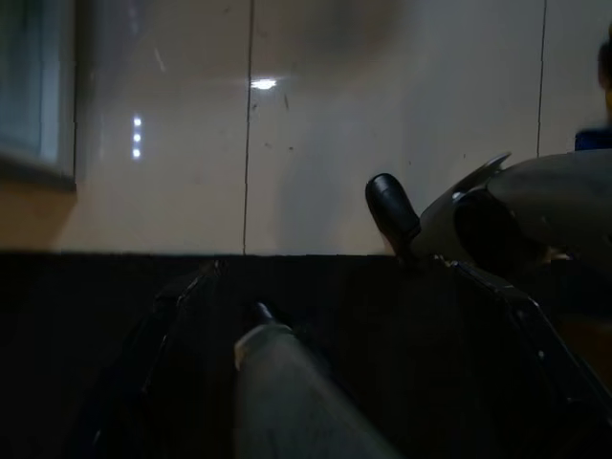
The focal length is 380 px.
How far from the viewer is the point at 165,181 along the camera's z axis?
0.584 metres

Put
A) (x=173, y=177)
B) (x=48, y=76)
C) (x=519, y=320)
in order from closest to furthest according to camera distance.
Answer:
1. (x=519, y=320)
2. (x=48, y=76)
3. (x=173, y=177)

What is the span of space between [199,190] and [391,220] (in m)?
0.306

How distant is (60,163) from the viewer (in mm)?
487

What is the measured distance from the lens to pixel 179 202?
0.590 m

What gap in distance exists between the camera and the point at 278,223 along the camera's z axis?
620 millimetres

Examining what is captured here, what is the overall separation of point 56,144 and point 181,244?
212 millimetres

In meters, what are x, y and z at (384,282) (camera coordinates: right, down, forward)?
(0.134, 0.089, 0.653)

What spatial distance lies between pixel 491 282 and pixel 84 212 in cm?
59.8

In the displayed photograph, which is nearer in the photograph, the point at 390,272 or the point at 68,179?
the point at 68,179

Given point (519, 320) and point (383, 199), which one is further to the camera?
point (383, 199)

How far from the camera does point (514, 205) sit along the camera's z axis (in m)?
0.302

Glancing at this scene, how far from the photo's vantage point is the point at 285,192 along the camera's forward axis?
620 mm

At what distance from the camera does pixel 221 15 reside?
582 millimetres

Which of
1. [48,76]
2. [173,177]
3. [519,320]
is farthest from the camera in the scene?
[173,177]

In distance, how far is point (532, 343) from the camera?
0.236 ft

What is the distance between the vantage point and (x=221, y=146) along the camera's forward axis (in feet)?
1.963

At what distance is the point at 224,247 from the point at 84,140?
0.827ft

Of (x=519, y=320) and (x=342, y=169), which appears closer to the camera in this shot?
(x=519, y=320)

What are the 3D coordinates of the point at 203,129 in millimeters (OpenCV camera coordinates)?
(-159, -156, 591)

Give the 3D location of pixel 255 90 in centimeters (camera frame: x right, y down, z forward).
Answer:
(-7.9, -22.1, 60.2)

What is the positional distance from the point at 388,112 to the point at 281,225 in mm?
262

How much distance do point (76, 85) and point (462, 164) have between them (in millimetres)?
620
